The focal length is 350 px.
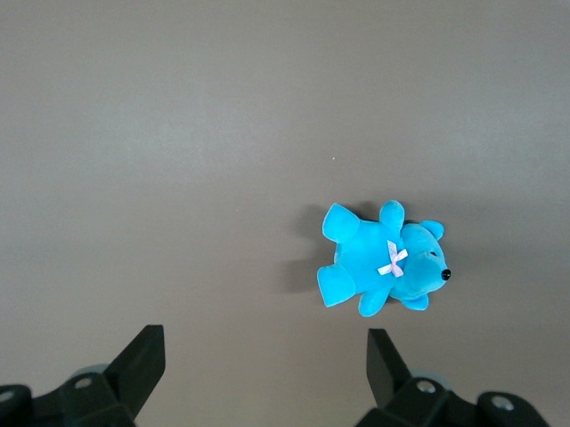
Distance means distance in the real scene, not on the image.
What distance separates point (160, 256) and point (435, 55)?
0.52 metres

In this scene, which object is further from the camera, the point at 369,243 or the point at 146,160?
the point at 146,160

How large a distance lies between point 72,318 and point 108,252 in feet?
0.46

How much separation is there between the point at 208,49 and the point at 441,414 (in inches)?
21.19

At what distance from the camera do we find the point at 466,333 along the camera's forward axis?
56.0 centimetres

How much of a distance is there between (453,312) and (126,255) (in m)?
0.54

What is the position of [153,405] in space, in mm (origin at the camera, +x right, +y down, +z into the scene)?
(-246, 344, 630)

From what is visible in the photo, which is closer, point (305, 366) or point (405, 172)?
point (405, 172)

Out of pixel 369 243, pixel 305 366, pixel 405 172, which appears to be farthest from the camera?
pixel 305 366

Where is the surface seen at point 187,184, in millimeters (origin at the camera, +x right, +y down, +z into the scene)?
(-157, -53, 542)

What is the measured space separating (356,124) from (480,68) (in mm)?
194

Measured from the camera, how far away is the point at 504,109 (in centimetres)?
50.6

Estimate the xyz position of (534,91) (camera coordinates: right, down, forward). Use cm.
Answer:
(36.0, -18.5, 50.0)

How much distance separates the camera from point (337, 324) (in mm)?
569

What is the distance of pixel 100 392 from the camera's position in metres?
0.09

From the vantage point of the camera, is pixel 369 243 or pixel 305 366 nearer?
pixel 369 243

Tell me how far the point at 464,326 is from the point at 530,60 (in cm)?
41.4

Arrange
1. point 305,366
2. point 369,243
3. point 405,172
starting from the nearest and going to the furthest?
point 369,243
point 405,172
point 305,366

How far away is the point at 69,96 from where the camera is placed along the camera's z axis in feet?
1.73

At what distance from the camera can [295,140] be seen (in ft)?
1.72

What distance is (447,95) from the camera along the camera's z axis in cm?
50.5

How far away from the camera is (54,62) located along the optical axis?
1.705 feet

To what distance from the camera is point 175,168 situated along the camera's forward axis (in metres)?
0.54
